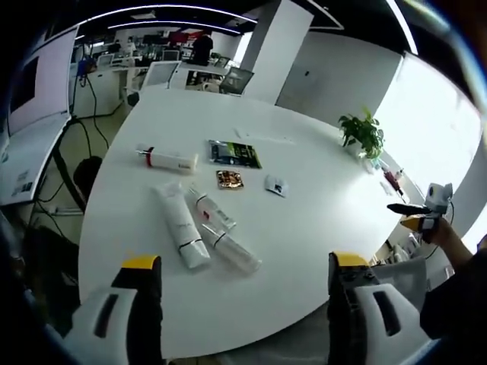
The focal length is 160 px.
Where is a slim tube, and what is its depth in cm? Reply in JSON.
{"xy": [211, 212], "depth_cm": 29.0}
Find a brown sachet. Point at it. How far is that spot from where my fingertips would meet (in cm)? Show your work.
Where the fingertips would meet: at (243, 244), depth ≈ 12.4 cm
Brown sachet: at (230, 179), depth ≈ 40.0 cm
Ahead = object depth − fingertip depth = 40.0 − 12.4 = 27.6 cm
Right of the fingertips ≈ -3.8 cm
Down from the fingertips ≈ -5.8 cm
Total distance = √(ahead² + right² + down²) = √(27.6² + (-3.8)² + (-5.8)²) = 28.5 cm
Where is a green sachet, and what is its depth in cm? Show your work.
Pixel: (233, 153)
Edges: (210, 150), (257, 157)
Size in the image = √((257 − 210)² + (157 − 150)²) = 48 px
Physical size ≈ 14.8 cm
Distance from the camera = focal length × physical size ÷ size in the image = 160 × 14.8 ÷ 48 = 49.3 cm
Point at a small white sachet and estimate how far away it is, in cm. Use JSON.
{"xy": [275, 186], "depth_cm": 43.4}
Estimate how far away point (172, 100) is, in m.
0.68
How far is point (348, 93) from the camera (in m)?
2.05
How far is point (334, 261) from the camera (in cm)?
8.2
